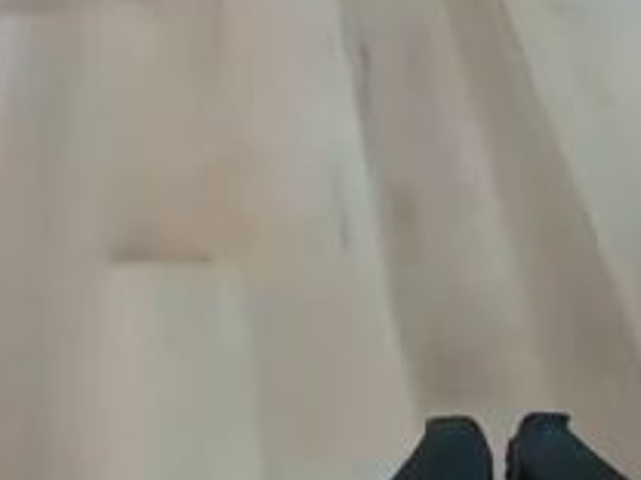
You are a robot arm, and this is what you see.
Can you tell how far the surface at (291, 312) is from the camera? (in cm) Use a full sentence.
The surface at (291, 312) sits 31.9 cm from the camera.
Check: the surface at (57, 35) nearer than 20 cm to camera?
no
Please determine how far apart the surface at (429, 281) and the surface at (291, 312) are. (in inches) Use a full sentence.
In the real scene, the surface at (429, 281) and the surface at (291, 312) are separated by 1.8 in, point to point.
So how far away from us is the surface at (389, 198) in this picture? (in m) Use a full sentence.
From the viewpoint of this photo, the surface at (389, 198) is 0.347 m away.
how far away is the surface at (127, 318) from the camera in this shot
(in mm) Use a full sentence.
The distance from the camera to the surface at (127, 318) is 317 mm.
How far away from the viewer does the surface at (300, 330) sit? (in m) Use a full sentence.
The surface at (300, 330) has a depth from the camera of 0.314 m.
